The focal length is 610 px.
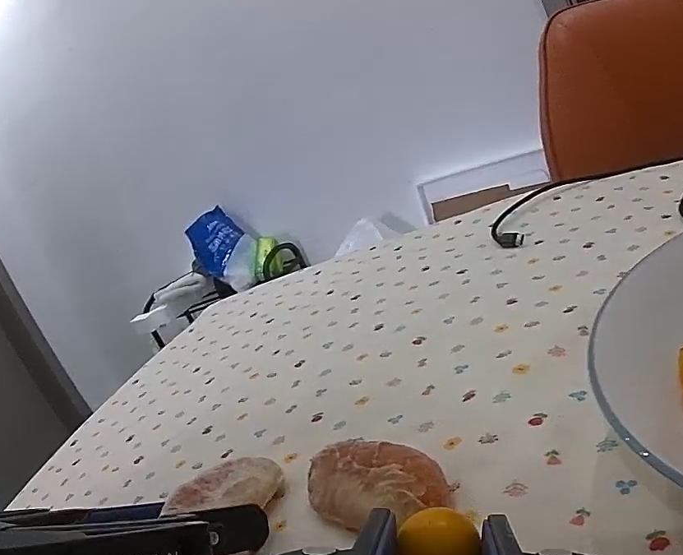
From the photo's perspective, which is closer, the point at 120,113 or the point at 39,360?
the point at 120,113

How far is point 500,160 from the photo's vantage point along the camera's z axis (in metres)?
1.691

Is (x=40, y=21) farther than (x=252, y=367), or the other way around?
(x=40, y=21)

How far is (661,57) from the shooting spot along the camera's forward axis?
547 millimetres

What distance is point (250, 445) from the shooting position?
0.323 m

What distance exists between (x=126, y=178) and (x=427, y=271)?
2.070m

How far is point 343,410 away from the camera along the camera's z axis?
0.311 meters

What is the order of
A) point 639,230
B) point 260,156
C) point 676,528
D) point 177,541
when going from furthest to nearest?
1. point 260,156
2. point 639,230
3. point 177,541
4. point 676,528

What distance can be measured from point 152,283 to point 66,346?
2.255 feet

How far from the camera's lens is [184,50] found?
1949 mm

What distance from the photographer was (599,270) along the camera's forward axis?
324mm

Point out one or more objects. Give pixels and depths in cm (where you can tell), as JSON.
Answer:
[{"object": "small yellow-orange fruit", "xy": [439, 549], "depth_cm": 11.7}, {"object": "white bowl", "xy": [673, 461]}]

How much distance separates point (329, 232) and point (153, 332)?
759mm

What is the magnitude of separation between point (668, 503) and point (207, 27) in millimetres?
2018

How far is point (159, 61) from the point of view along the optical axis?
1.997m

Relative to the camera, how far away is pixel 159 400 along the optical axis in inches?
18.17

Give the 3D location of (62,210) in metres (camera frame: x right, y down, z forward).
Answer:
(-1.220, -0.328, 2.480)

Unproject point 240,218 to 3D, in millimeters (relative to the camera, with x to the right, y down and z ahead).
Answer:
(-355, -212, 2136)
